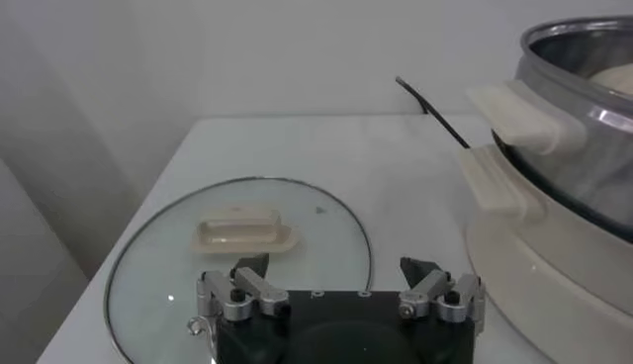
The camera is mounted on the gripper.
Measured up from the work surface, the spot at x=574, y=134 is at 18.7 cm.
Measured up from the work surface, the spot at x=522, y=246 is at 8.3 cm.
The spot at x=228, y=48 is 12.6 cm above the work surface.
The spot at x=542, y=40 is 20.5 cm above the work surface.
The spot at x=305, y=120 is 0.0 cm above the work surface.
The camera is 28.3 cm above the work surface.
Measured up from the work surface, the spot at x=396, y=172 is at 0.0 cm.
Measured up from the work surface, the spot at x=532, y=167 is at 14.8 cm.
